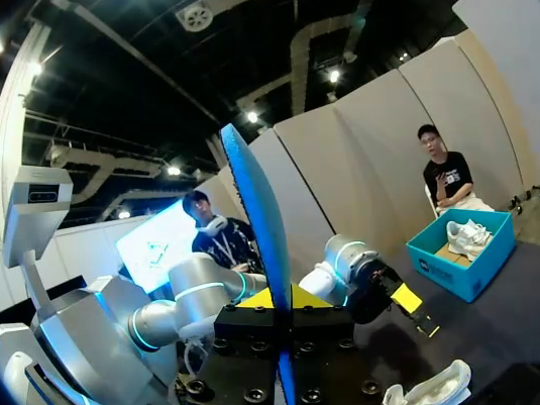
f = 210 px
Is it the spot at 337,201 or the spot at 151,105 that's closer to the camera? The spot at 337,201.
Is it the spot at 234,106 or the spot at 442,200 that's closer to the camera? The spot at 442,200.
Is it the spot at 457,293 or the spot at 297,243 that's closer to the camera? The spot at 457,293.
